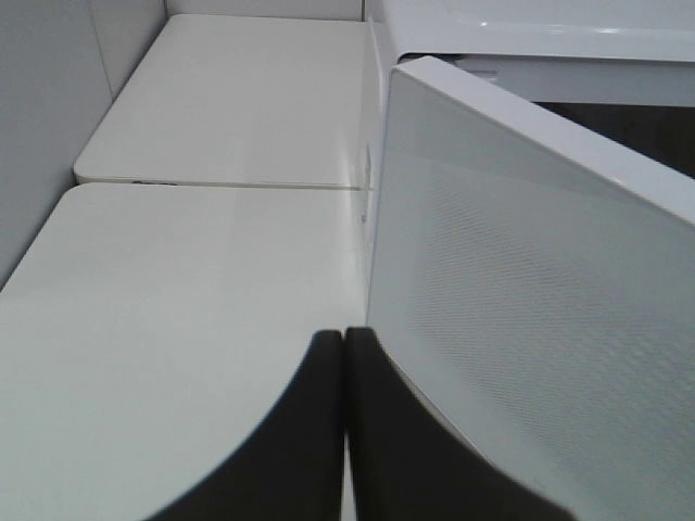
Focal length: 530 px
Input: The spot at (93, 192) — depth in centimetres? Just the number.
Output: 62.9
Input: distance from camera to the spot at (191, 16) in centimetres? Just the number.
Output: 108.4
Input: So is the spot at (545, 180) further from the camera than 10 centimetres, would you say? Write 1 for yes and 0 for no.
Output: 1
